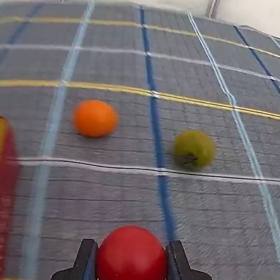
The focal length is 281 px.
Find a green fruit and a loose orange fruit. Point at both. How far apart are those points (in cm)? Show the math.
Green fruit: pixel (194, 148), depth ≈ 23.6 cm
Loose orange fruit: pixel (96, 117), depth ≈ 24.6 cm
Difference in the image plane ≈ 9.0 cm
Depth difference = 24.6 - 23.6 = 1.0 cm
Straight-line distance = sqrt(difference in the image plane^2 + depth difference^2) = sqrt(9.0^2 + 1.0^2) = 9.1 cm
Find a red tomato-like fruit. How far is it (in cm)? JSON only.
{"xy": [131, 262], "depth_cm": 10.2}
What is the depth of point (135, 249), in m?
0.105
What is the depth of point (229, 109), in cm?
32.4
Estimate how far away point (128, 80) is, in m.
0.331
